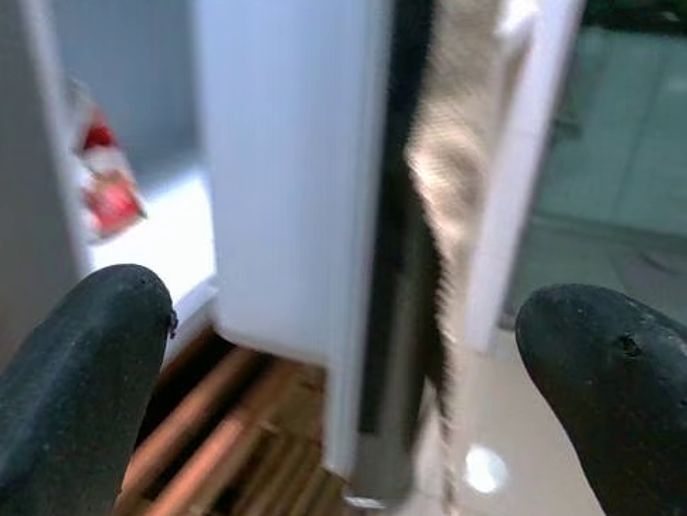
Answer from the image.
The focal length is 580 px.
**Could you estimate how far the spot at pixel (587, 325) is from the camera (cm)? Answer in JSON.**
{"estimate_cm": 8}

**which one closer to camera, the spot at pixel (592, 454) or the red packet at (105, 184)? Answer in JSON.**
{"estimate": "spot at pixel (592, 454)"}

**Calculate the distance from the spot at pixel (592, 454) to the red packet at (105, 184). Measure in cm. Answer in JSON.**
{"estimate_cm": 39}

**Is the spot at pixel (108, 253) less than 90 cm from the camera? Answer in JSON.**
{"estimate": true}

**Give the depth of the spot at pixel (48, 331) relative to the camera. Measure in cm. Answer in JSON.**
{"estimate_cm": 7}

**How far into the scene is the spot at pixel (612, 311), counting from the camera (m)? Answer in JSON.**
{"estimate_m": 0.08}

